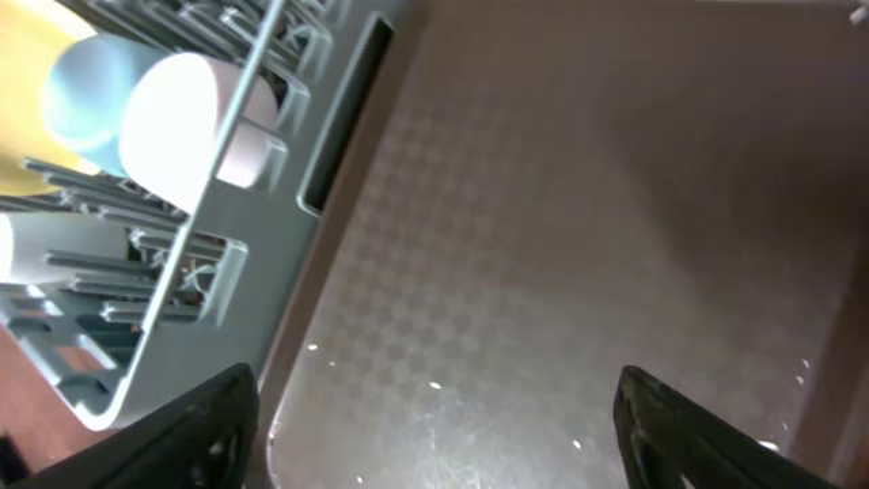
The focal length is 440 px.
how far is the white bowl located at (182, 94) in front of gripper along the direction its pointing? About 9.1 inches
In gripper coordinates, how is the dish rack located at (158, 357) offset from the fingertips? 6.4 inches left, 3.9 inches down, 5.3 inches forward
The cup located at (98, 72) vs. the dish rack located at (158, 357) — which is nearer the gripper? The dish rack
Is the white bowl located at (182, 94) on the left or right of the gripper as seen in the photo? Left
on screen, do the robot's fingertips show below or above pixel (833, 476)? Above
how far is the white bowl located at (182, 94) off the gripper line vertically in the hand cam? 1.6 inches up
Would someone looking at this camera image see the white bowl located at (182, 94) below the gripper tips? No
